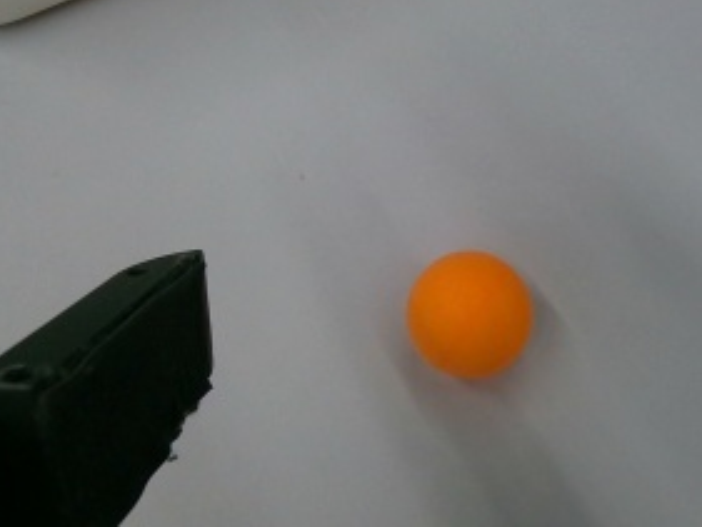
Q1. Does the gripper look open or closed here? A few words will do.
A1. It looks open

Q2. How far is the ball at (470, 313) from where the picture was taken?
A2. 16 cm.

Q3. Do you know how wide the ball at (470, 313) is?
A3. 4 cm.

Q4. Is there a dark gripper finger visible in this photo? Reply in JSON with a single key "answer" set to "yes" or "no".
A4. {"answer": "yes"}

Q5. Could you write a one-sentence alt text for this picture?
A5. An orange ball rests on a plain, pale surface near a dark gripper finger.

